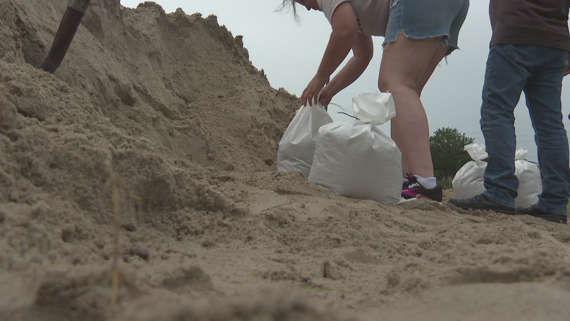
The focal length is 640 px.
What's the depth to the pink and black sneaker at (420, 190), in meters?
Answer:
It's about 2.894 m away.
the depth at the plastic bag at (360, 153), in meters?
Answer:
Roughly 2.789 m from the viewpoint.
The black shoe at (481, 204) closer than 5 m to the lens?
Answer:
yep
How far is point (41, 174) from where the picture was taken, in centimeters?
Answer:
179.5 cm from the camera.
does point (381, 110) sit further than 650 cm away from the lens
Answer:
nope
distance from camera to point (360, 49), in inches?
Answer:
133.5 in or so.
